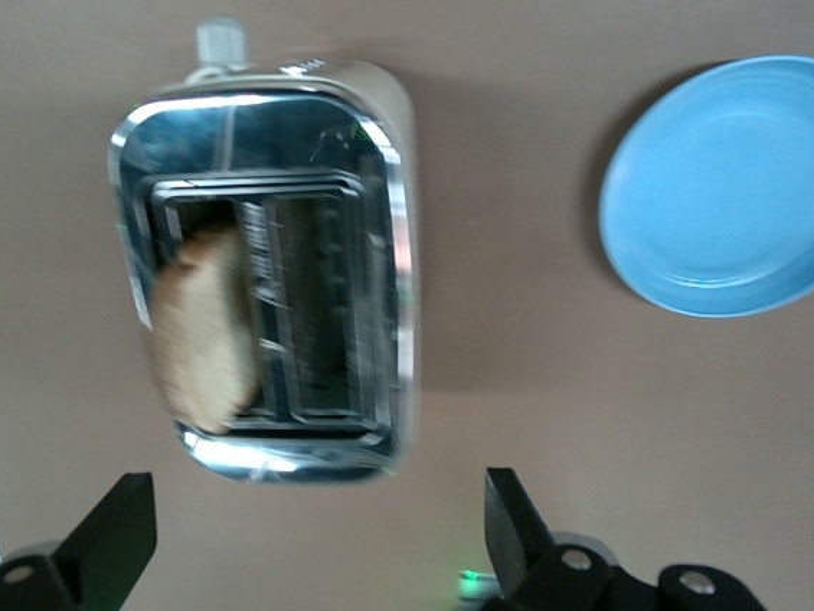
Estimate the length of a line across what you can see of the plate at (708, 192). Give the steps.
Physical span ≈ 19.1 cm
Edge pixels: (707, 72), (707, 316)
Apparent span = 316 − 72 = 244 px
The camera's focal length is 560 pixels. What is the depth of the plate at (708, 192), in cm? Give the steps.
Depth = focal length × physical span / apparent span = 560 × 19.1 / 244 = 43.8 cm
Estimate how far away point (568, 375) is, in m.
0.509
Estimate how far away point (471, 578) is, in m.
0.629
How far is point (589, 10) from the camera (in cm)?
38.9
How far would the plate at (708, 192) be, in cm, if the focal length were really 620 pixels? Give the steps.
Depth = focal length × physical span / apparent span = 620 × 19.1 / 244 = 48.5 cm
